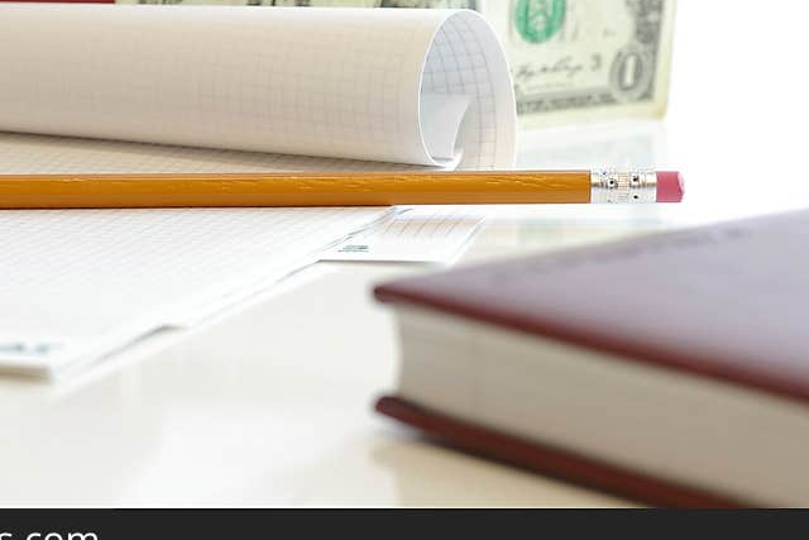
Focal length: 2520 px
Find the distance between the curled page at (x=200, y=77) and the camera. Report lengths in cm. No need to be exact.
60 centimeters from the camera.
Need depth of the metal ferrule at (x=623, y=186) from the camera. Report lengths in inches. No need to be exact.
The metal ferrule at (x=623, y=186) sits about 21 inches away.
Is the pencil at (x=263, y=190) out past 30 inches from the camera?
No
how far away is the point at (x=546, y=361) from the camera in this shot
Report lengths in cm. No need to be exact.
Depth: 40 centimeters.
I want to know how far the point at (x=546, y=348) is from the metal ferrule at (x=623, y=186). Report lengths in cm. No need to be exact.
~15 centimeters
